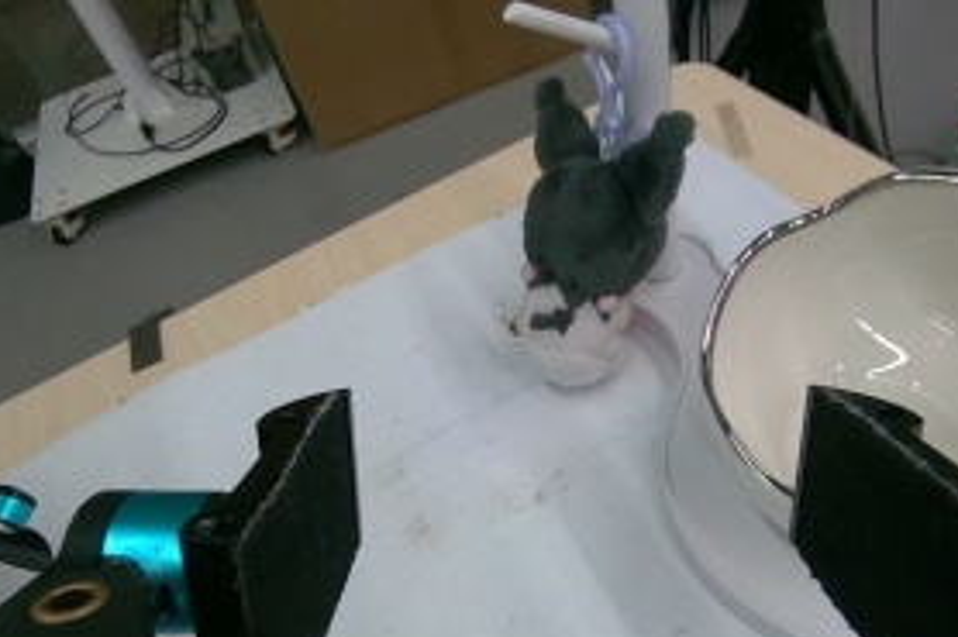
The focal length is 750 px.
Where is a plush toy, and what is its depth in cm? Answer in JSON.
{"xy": [597, 204], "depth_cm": 30.2}
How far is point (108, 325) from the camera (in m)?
1.574
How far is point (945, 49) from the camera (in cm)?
159.8
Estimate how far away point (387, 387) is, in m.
0.393
